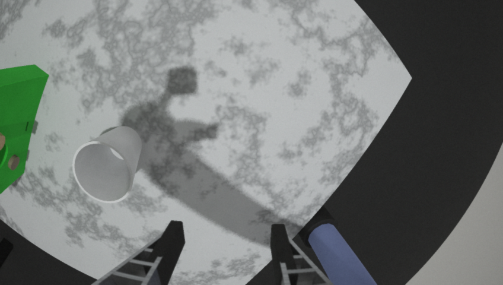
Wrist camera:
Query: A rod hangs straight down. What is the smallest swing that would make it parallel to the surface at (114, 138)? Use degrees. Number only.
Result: 7
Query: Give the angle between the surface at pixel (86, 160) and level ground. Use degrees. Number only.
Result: 83
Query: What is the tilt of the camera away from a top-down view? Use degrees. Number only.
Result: 24
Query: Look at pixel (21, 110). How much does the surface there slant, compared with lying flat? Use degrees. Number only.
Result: 90
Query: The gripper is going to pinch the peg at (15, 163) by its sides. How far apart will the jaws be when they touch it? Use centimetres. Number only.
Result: 3
